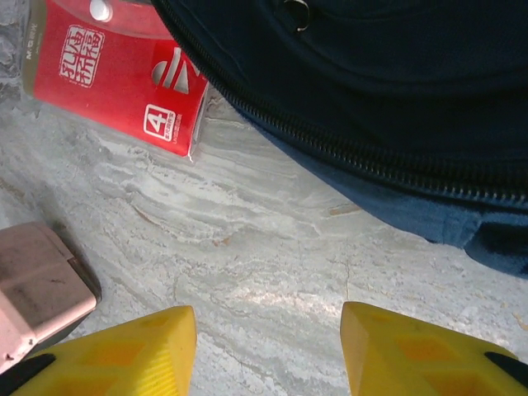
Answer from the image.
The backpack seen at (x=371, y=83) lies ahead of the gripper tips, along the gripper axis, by nine centimetres.
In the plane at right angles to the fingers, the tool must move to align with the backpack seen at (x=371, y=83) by five centimetres to the right and five centimetres up.
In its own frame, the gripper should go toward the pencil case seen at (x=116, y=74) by ten centimetres to the left and five centimetres up.
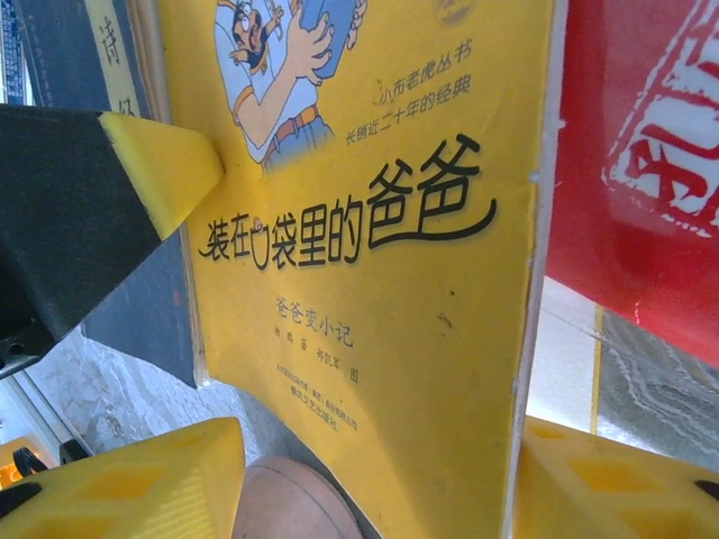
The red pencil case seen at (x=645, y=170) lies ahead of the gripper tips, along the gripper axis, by one centimetre.
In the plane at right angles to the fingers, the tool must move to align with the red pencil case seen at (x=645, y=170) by five centimetres to the right and five centimetres up.
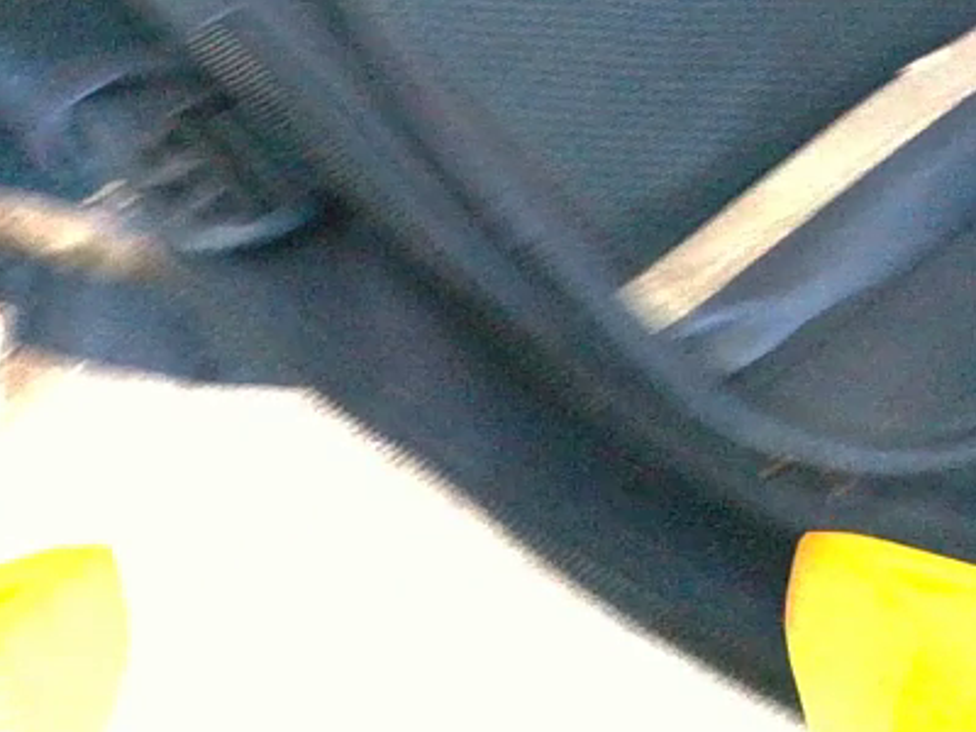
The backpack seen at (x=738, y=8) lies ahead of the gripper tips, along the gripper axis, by ten centimetres.
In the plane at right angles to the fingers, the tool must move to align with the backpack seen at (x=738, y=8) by five centimetres to the right and three centimetres up.
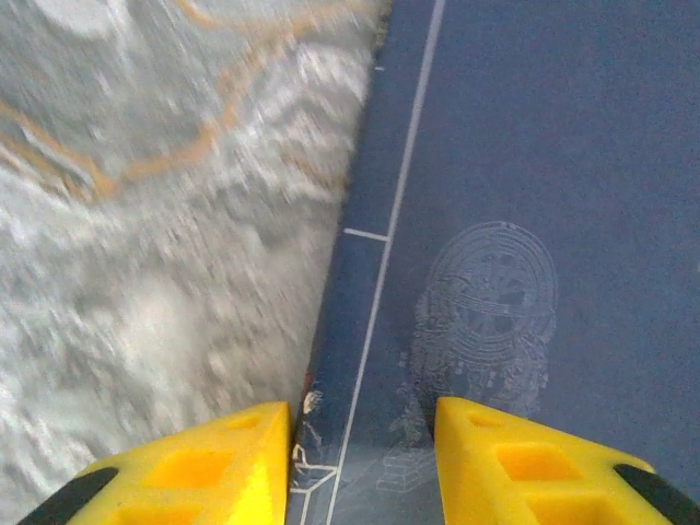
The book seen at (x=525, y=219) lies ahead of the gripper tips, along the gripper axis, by two centimetres.
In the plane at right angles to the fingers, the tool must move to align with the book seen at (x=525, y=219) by four centimetres to the right and four centimetres up.
